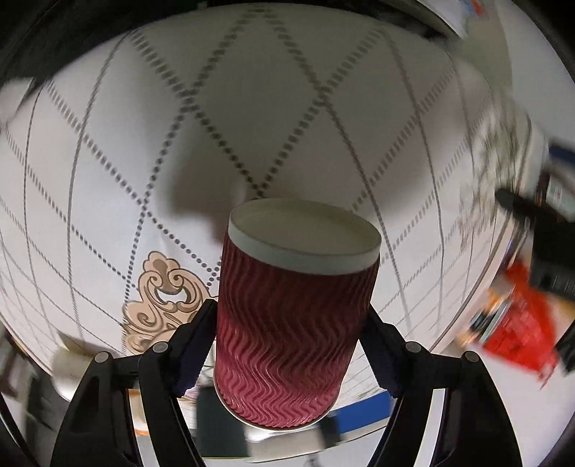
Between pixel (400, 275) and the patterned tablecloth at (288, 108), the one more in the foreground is the patterned tablecloth at (288, 108).
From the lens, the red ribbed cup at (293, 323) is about 0.07 meters away.
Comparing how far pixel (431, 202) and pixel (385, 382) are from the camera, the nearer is pixel (385, 382).
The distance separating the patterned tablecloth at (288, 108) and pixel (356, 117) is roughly 0.04 meters.
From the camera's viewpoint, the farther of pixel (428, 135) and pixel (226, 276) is pixel (428, 135).
